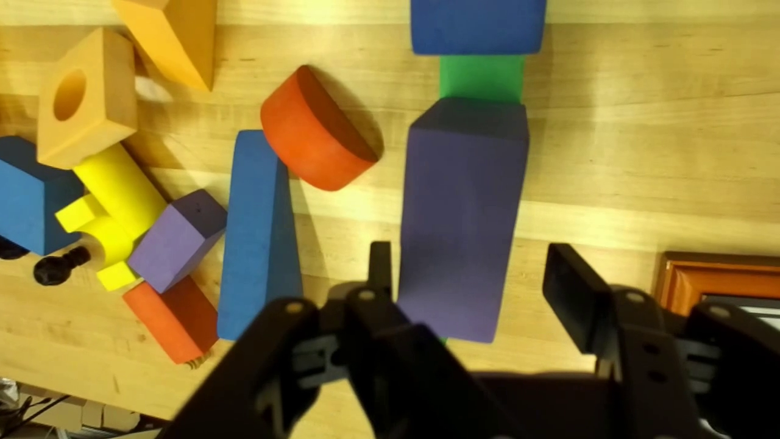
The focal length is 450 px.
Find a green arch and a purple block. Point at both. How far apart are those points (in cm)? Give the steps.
Green arch: at (481, 77), depth ≈ 19.6 cm
Purple block: at (462, 210), depth ≈ 14.0 cm
Offset across the image ≈ 6.2 cm
Depth offset = 19.6 - 14.0 = 5.6 cm
Total distance = √(offset across the image² + depth offset²) = √(6.2² + 5.6²) = 8.4 cm
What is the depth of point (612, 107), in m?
0.26
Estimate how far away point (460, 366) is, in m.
0.09
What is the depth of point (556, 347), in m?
0.32
